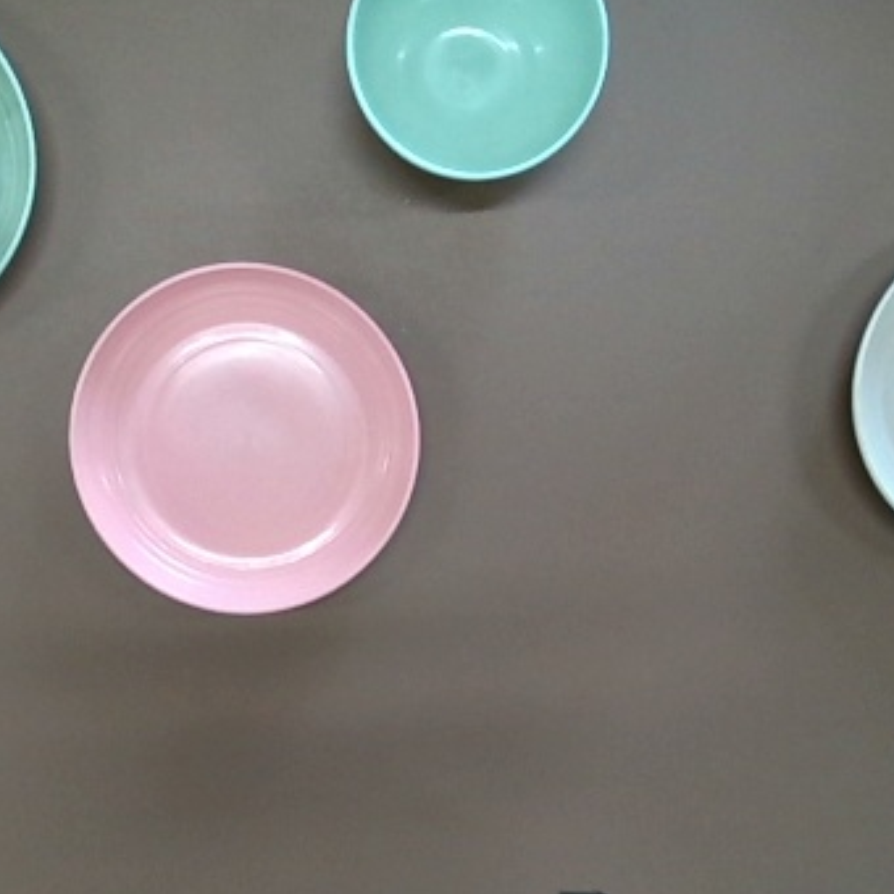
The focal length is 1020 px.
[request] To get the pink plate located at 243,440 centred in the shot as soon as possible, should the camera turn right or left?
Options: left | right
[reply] left
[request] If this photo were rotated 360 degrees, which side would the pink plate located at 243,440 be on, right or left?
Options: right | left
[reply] left
